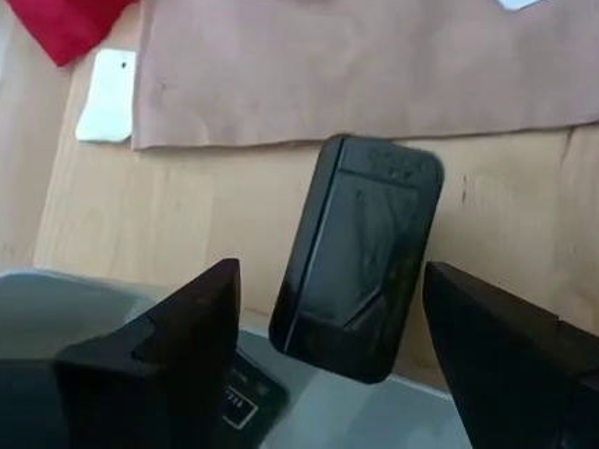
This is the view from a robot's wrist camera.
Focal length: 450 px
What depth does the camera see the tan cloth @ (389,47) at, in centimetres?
I'd say 19.3 cm.
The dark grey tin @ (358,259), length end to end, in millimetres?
58 mm, roughly.
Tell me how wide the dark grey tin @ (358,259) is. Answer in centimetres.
I'd estimate 3.1 cm.
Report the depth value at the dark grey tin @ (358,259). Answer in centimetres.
It's roughly 10.8 cm from the lens.
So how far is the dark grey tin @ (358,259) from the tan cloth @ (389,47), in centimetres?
Roughly 12.1 cm in a straight line.
